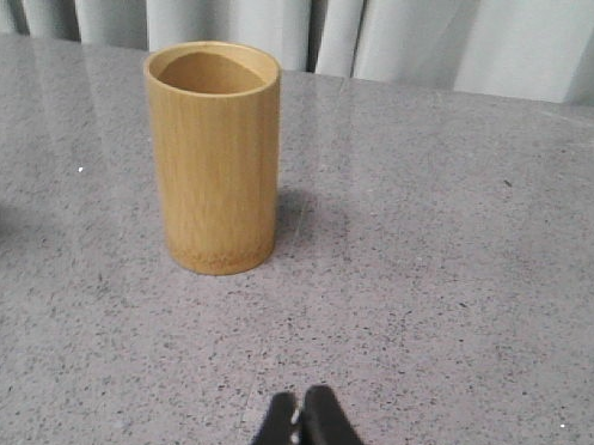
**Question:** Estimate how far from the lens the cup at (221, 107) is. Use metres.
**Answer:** Roughly 0.320 m

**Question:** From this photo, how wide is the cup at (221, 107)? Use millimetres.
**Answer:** Roughly 75 mm

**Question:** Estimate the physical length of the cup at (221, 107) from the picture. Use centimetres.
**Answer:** Roughly 14.9 cm

